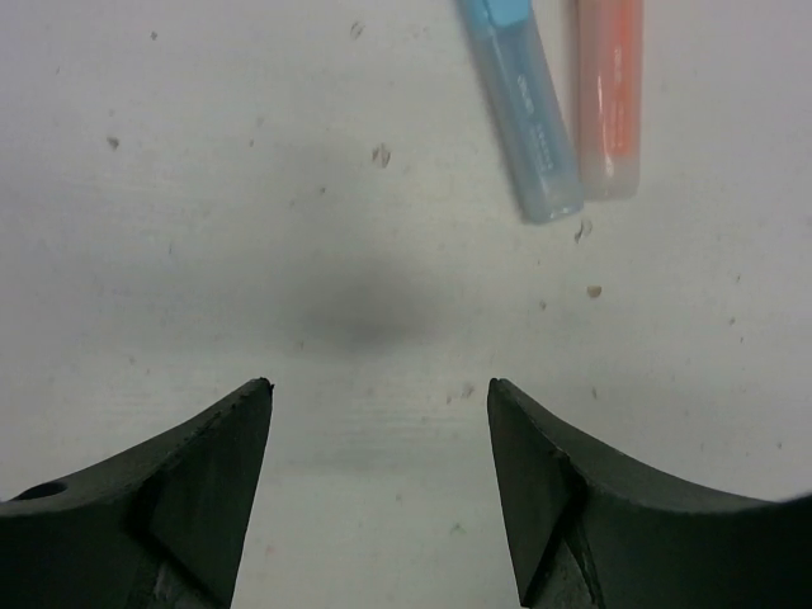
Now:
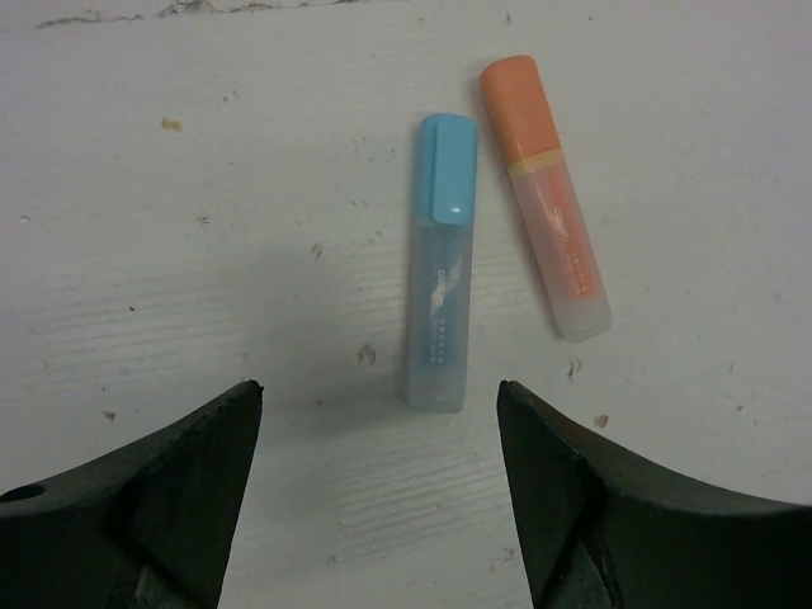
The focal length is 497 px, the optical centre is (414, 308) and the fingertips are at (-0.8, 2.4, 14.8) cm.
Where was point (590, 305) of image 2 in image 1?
[621, 163]
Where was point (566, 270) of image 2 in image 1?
[607, 121]
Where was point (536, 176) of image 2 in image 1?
[607, 5]
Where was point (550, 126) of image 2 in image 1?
out of view
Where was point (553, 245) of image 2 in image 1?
[602, 89]
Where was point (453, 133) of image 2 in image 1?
out of view
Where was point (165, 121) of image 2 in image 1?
out of view
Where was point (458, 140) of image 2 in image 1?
out of view
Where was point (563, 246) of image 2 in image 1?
[613, 92]
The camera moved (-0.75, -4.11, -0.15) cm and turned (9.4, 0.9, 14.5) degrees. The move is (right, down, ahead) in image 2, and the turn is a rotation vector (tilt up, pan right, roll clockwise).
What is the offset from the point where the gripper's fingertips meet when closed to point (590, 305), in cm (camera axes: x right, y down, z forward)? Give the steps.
Match in image 1: (621, 163)
Lens distortion: small
Corrected for the turn = (621, 163) rotated by (-9.4, -0.9, -14.5) degrees = (573, 204)
Disparity in y = 204 - 305 = -101 px
Pixels from centre = 204 - 308 = -104 px
Depth = (focal length * move down - pixels from centre * move ahead) / disparity = (497 * (-4.11) - (-104) * (-0.15)) / (-101) = (-2042.67 - 15.6) / (-101) = -2058.27 / (-101) = 20.4 cm
Right of the camera = (x - centre x) * depth / focal length = (590 - 414) * 20.4 / 497 = 7.2 cm
Down from the camera = (y - centre y) * depth / focal length = (305 - 308) * 20.4 / 497 = -0.1 cm
Offset = (right, down, depth) - fingertips = (7.2, -0.1, 20.4) - (-0.8, 2.4, 14.8) = (8.0, -2.5, 5.6) cm
Between the fingers? no
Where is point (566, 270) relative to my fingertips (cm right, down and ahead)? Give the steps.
Match in image 1: (607, 121)
Lens distortion: small
Corrected for the turn = (607, 121) rotated by (-9.4, -0.9, -14.5) degrees = (548, 171)
Disparity in y = 171 - 270 = -99 px
Pixels from centre = 171 - 308 = -137 px
Depth = (focal length * move down - pixels from centre * move ahead) / disparity = (497 * (-4.11) - (-137) * (-0.15)) / (-99) = (-2042.67 - 20.55) / (-99) = -2063.22 / (-99) = 20.8 cm
Right of the camera = (x - centre x) * depth / focal length = (566 - 414) * 20.8 / 497 = 6.4 cm
Down from the camera = (y - centre y) * depth / focal length = (270 - 308) * 20.8 / 497 = -1.6 cm
Offset = (right, down, depth) - fingertips = (6.4, -1.6, 20.8) - (-0.8, 2.4, 14.8) = (7.2, -4.0, 6.0) cm
Between the fingers? no
